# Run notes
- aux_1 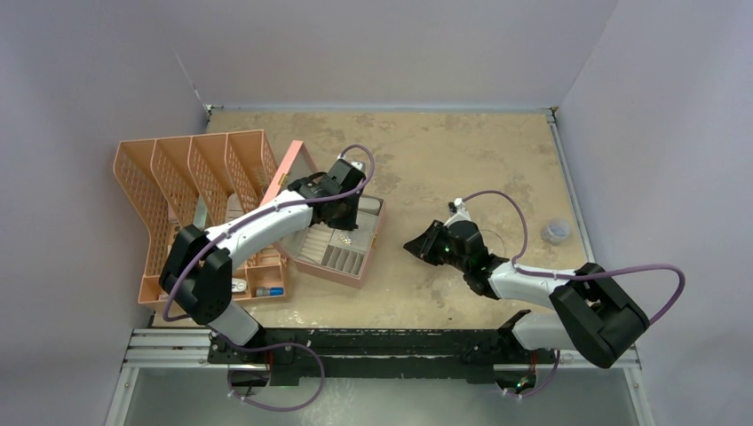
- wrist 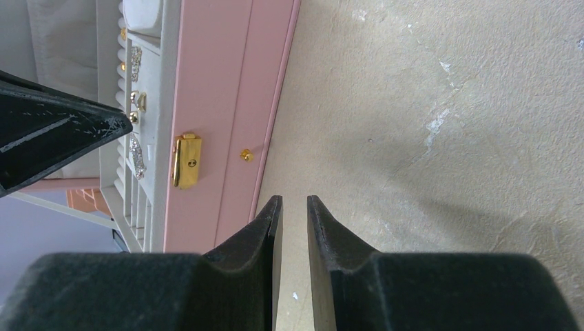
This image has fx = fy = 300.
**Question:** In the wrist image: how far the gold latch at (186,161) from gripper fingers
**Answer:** 3.2 inches.

